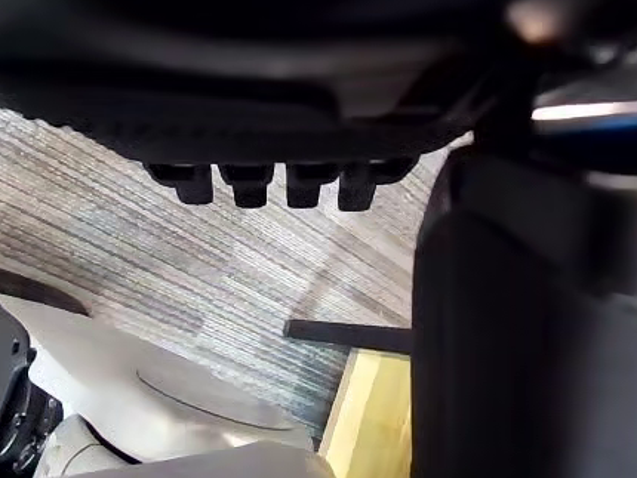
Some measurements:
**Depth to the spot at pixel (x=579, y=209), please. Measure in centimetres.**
4.4 centimetres

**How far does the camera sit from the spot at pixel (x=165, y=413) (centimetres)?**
12.2 centimetres

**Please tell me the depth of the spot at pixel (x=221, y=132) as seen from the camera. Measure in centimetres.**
6.3 centimetres

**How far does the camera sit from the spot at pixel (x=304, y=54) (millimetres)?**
48 millimetres

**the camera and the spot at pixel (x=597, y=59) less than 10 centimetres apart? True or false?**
true

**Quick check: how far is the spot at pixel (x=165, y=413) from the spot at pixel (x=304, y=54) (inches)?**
4.3 inches

